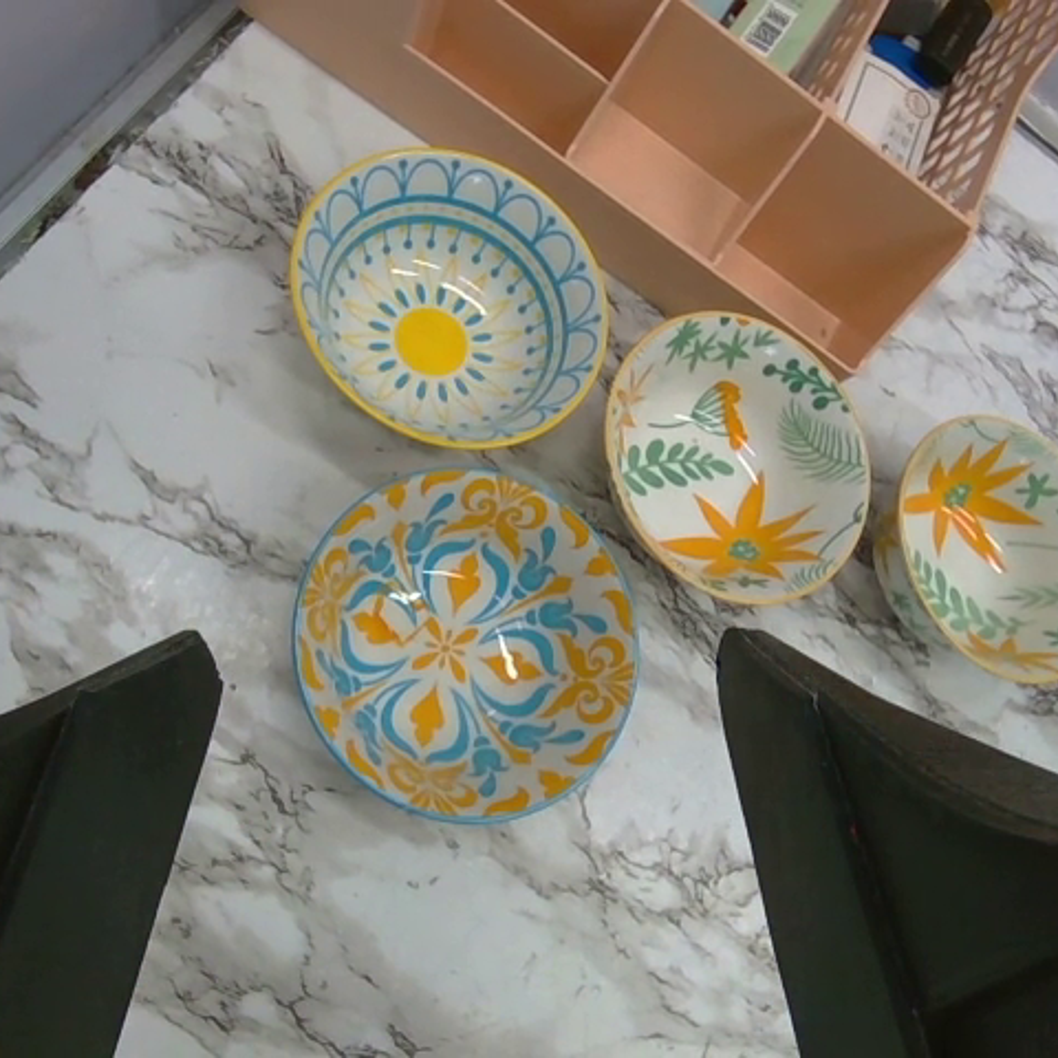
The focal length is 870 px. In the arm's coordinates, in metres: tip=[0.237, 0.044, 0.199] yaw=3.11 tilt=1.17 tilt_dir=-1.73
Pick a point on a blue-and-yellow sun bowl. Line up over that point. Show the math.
Blue-and-yellow sun bowl: pixel (444, 285)
Going straight down, the gripper lands at: (349, 713)
Gap right in the image: about 0.034 m
Gap up in the image: about 0.180 m
Image right, in the arm's axes = (cos(yaw), sin(yaw)) = (cos(3.11), sin(3.11)) = (-1.000, 0.032)
Image up, in the arm's axes = (-sin(yaw), cos(yaw)) = (-0.032, -1.000)
Move = gap right * image right + gap up * image up = 0.034 * (-1.000, 0.032) + 0.180 * (-0.032, -1.000) = (-0.040, -0.179) m
Target = tip + move = (0.237, 0.044) + (-0.040, -0.179) = (0.197, -0.135) m
Length of the move = sqrt((-0.040)^2 + (-0.179)^2) = 0.183 m
Lined up to begin with (within 0.02 m)? 0.183 >= 0.02, so no
